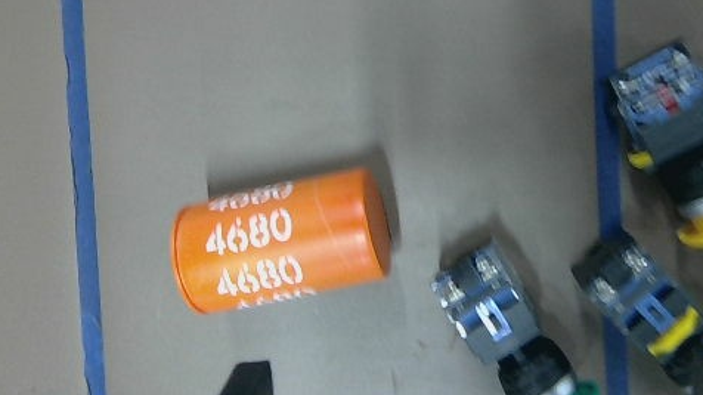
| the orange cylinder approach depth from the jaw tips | 3.9 inches. |
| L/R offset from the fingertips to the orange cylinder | Left by 2.3 inches. |
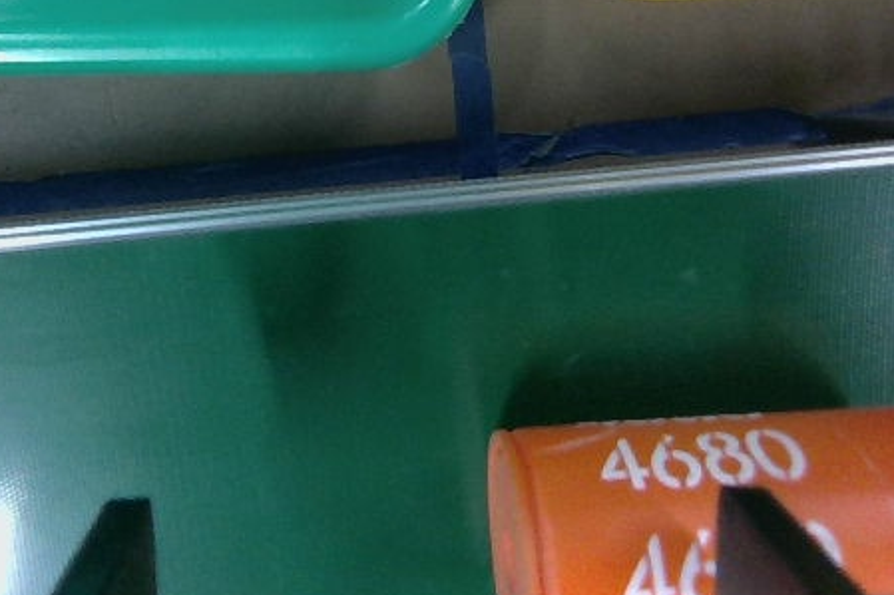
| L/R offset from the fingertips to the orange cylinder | Right by 1.1 inches. |
